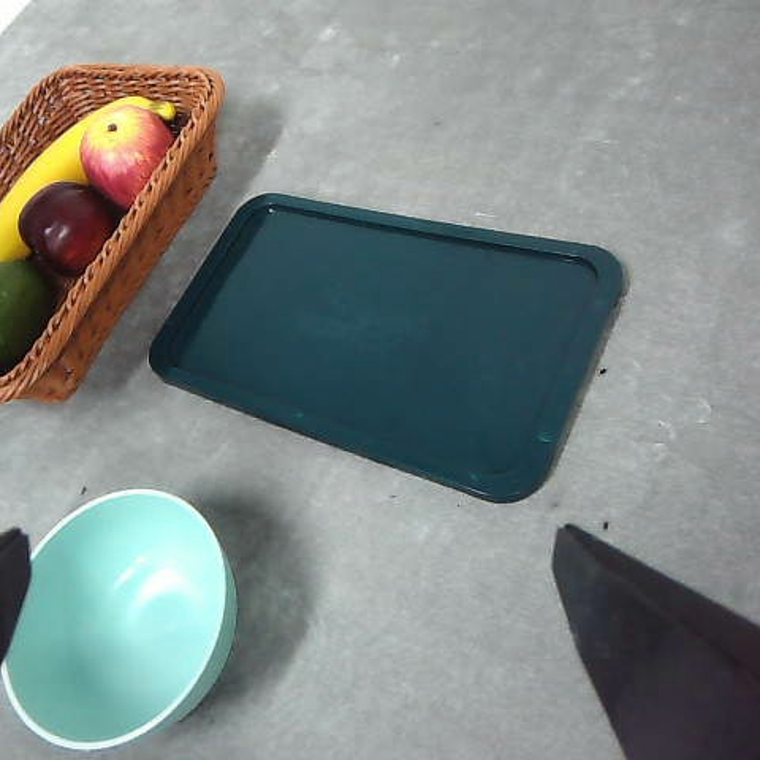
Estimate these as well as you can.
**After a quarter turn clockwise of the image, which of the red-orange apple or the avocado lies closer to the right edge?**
The red-orange apple.

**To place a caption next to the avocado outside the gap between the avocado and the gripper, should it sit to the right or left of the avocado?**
Left.

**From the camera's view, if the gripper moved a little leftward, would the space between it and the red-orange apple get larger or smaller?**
Smaller.

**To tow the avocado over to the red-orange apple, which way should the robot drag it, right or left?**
Right.

